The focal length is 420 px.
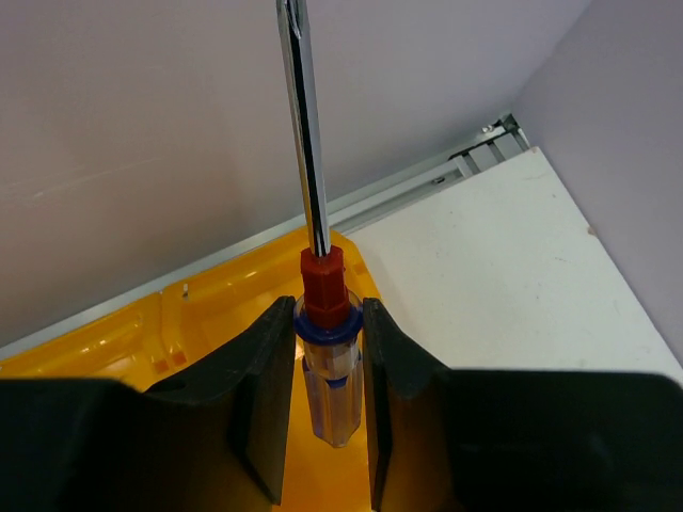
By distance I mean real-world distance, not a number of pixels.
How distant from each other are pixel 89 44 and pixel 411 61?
164 millimetres

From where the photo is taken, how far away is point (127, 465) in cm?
4.2

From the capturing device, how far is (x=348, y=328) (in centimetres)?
12.7

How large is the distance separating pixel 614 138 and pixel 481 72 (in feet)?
0.378

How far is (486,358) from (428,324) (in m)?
0.052

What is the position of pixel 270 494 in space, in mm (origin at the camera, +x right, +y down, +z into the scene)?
(-17, 55, 97)

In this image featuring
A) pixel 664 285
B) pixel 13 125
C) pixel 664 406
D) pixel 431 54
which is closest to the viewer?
pixel 664 406

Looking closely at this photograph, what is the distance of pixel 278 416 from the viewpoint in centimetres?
10.6

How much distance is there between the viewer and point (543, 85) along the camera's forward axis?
0.343m

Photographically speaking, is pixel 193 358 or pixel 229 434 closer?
pixel 229 434

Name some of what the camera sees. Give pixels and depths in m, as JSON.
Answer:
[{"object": "screwdriver", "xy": [322, 280], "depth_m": 0.116}, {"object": "tray", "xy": [215, 309], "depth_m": 0.285}]

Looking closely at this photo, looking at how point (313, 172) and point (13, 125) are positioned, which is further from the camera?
point (13, 125)

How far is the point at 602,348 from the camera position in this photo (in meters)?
0.333

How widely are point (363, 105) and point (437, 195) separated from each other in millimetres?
125

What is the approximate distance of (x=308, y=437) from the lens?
11.30 inches

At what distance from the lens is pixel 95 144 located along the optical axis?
7.10 inches

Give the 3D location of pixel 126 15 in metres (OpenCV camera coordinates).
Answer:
(-0.072, -0.081, 0.135)

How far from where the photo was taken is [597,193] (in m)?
0.343
